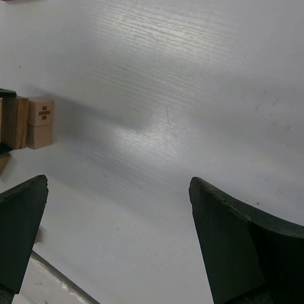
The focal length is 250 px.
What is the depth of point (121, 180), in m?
0.289
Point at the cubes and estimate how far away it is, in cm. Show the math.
Pixel: (40, 122)
Opposite edges: (40, 97), (40, 125)
Apparent span = 125 - 97 = 28 px
Real span ≈ 3.4 cm
Depth = focal length · real span / apparent span = 250 · 3.4 / 28 = 30.4 cm
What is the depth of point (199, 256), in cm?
26.1
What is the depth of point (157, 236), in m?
0.282
